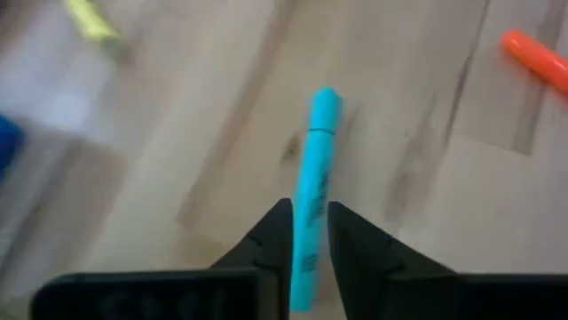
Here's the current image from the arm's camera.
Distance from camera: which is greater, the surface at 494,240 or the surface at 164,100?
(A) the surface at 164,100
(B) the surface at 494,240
A
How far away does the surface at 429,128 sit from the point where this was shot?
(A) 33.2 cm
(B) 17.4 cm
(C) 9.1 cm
B
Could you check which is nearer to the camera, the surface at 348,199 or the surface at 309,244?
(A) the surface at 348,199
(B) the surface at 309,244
B
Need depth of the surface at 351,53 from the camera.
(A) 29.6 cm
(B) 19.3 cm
B
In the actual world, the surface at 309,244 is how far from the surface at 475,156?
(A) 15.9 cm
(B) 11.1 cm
B
